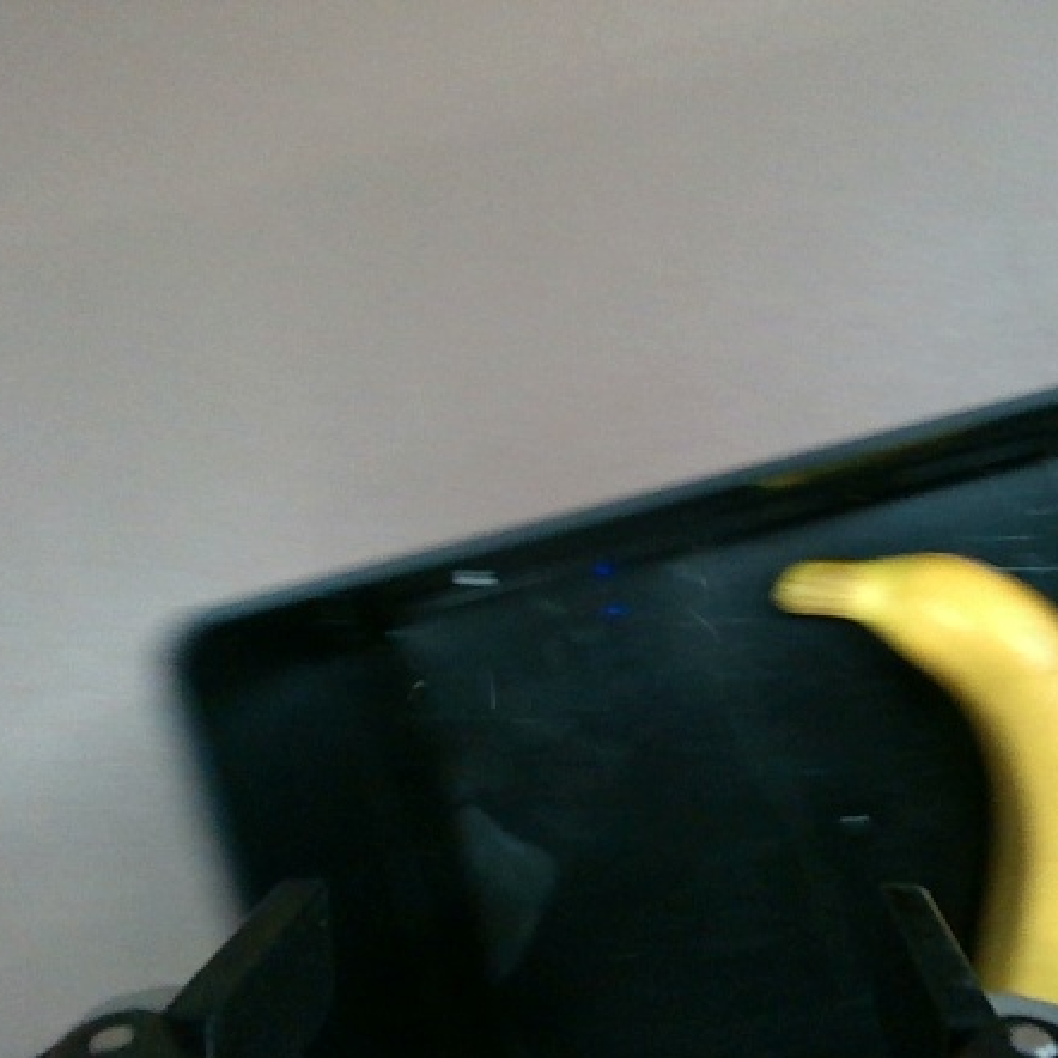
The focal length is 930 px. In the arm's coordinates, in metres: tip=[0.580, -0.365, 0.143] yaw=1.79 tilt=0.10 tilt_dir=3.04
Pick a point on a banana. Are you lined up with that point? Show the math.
Banana: pixel (965, 621)
Going straight down, the gripper lands at: (617, 777)
Gap right in the image ≈ 0.103 m
Gap up in the image ≈ 0.051 m
Image right, in the arm's axes = (cos(yaw), sin(yaw)) = (cos(1.79), sin(1.79)) = (-0.217, 0.976)
Image up, in the arm's axes = (-sin(yaw), cos(yaw)) = (-0.976, -0.217)
Move = gap right · image right + gap up · image up = 0.103 · (-0.217, 0.976) + 0.051 · (-0.976, -0.217) = (-0.072, 0.089) m
Target = tip + move = (0.580, -0.365) + (-0.072, 0.089) = (0.508, -0.276) m
Distance to move = √((-0.072)² + 0.089²) = 0.114 m
Lined up (within 0.02 m)? 0.114 ≥ 0.02, so no
